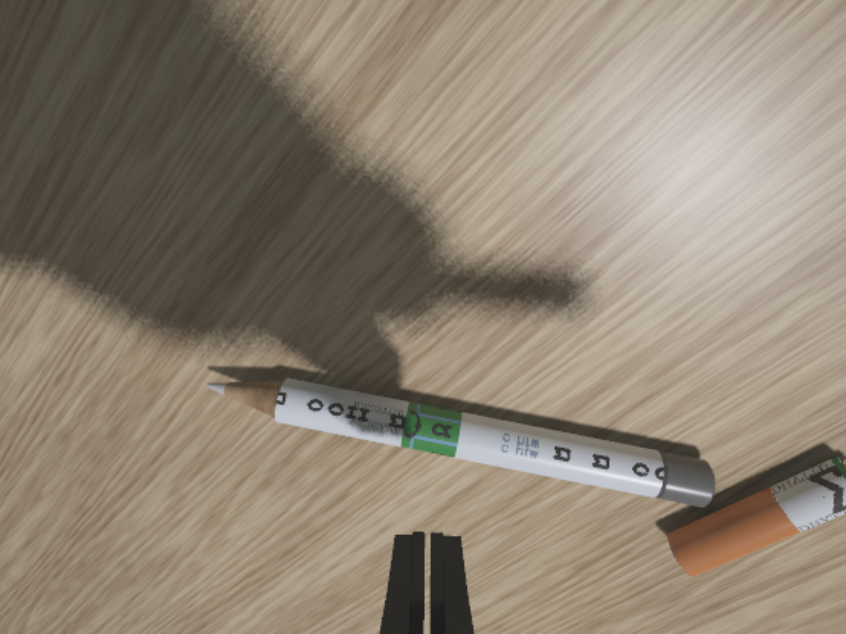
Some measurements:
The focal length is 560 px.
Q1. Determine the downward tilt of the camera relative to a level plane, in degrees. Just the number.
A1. 59

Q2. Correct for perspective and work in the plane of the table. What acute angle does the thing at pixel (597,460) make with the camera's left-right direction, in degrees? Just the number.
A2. 8

